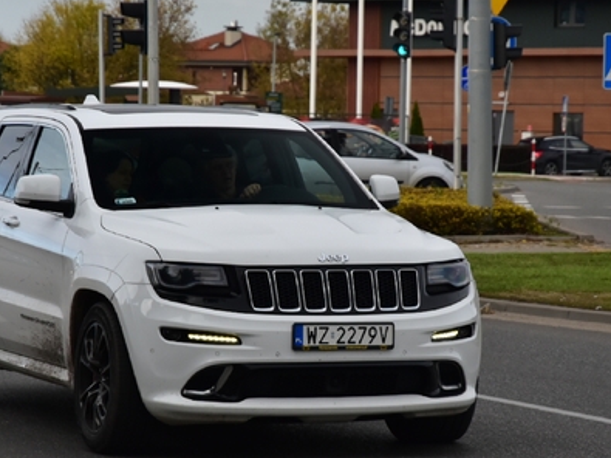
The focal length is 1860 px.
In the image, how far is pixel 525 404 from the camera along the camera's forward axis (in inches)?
424

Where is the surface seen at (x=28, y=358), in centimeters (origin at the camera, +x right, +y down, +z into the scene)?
(-140, 65, 940)

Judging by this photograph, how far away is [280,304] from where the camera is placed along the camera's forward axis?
8112mm

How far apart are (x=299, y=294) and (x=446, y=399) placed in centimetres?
91

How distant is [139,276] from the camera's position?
8185 millimetres

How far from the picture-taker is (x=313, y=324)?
807cm

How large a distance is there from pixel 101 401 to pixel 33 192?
3.57 ft

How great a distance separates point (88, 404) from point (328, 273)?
1.36 meters

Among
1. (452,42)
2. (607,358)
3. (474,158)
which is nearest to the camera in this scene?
(607,358)

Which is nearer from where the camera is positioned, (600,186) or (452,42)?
(452,42)

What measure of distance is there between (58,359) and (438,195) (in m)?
19.4

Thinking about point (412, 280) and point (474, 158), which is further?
point (474, 158)

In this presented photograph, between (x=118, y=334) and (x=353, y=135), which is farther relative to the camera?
(x=353, y=135)

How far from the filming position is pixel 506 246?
23.9m

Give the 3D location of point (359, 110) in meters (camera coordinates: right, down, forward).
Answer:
(2.11, -4.61, 72.66)

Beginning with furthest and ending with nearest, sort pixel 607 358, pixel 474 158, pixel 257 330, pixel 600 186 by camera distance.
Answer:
pixel 600 186
pixel 474 158
pixel 607 358
pixel 257 330

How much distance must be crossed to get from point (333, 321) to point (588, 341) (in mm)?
6971

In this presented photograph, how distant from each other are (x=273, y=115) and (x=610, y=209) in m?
26.2

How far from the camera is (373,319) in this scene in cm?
819

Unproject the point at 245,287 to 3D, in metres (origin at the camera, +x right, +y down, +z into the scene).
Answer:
(-0.26, 0.25, 8.09)

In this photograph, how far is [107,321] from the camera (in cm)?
838

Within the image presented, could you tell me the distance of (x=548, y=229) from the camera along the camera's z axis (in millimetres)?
25972

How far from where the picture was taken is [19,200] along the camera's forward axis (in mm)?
9013
